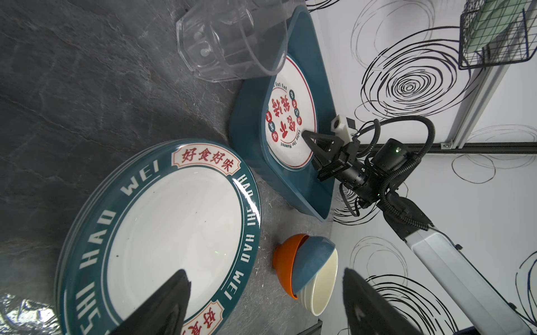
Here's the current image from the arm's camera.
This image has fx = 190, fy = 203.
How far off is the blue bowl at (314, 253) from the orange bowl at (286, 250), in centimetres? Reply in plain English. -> It comes to 5.5cm.
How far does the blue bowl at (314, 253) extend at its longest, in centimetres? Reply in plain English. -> Approximately 9.5cm.
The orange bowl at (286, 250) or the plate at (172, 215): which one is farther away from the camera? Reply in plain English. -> Farther: the orange bowl
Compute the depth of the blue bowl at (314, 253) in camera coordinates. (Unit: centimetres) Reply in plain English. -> That's 32.5cm.
